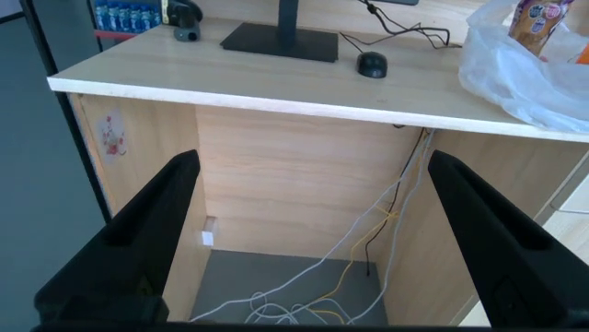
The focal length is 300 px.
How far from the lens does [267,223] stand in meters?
1.104

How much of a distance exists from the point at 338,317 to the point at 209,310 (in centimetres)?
45.5

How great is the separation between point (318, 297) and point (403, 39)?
2.914 feet

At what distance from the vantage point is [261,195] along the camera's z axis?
3.353 feet

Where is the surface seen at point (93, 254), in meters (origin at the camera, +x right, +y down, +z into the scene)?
(-0.052, 0.022, 0.075)

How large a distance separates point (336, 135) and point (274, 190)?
0.945 feet

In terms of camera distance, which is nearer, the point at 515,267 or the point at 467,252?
the point at 515,267

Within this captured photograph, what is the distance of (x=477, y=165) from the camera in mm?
677

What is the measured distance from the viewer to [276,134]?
0.879 metres

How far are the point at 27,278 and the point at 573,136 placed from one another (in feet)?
5.232

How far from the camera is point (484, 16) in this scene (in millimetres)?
517

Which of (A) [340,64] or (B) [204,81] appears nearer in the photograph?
(B) [204,81]

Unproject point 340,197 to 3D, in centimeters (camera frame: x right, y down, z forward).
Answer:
(15.2, 9.2, 102.2)

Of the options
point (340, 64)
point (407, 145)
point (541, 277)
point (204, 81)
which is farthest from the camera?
point (407, 145)

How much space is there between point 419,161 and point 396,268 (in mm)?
396

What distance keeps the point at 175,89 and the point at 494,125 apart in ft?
1.333

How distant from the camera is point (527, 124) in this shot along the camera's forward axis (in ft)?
1.263

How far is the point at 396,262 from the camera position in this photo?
1.046m

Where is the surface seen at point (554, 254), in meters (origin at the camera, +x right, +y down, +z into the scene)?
(0.068, 0.022, 0.078)

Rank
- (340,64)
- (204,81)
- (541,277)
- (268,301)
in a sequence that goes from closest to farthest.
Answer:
(541,277)
(204,81)
(340,64)
(268,301)

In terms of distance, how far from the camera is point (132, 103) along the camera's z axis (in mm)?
511

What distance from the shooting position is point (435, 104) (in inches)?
16.25

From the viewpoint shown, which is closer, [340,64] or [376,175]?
[340,64]
